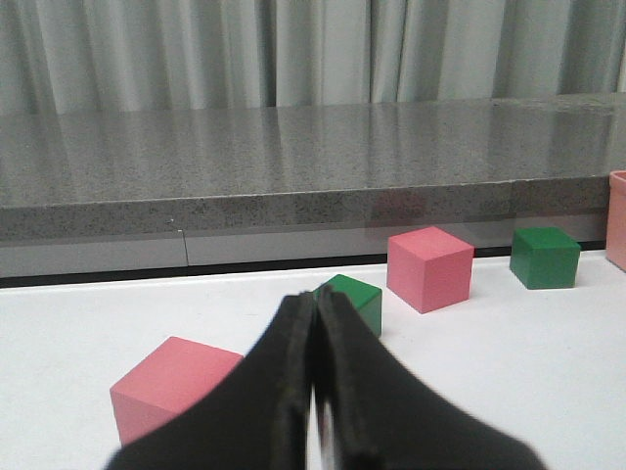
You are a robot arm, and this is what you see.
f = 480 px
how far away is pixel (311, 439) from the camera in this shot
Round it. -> 23 cm.
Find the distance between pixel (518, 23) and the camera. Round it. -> 113 cm.
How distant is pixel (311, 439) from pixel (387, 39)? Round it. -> 98 cm.
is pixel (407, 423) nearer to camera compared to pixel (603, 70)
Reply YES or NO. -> YES.
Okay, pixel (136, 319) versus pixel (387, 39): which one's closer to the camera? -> Pixel (136, 319).
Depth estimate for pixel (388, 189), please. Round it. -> 53 cm.
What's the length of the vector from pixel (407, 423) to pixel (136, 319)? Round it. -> 45 cm.
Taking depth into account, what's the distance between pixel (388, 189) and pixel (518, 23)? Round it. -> 84 cm.
